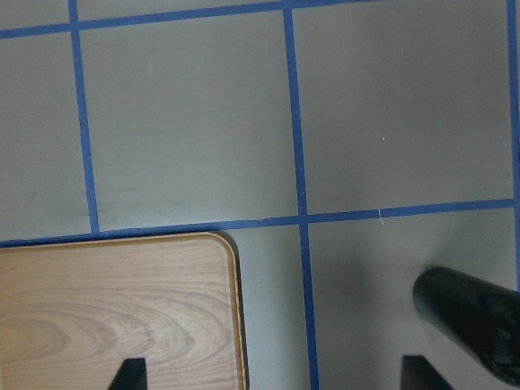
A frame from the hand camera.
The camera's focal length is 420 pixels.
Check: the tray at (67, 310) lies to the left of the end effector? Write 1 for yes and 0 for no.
1

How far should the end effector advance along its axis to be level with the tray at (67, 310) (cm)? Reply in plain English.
The tray at (67, 310) is 33 centimeters ahead.

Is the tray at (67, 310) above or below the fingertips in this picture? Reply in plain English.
The tray at (67, 310) appears above the fingertips in the picture.

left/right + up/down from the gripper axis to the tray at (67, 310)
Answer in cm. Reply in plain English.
The gripper should go 22 centimeters left and 9 centimeters down.

